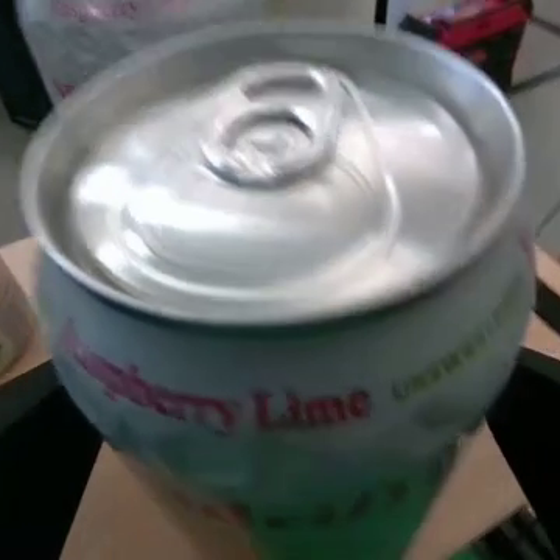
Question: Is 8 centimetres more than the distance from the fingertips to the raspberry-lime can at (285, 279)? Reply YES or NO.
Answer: YES

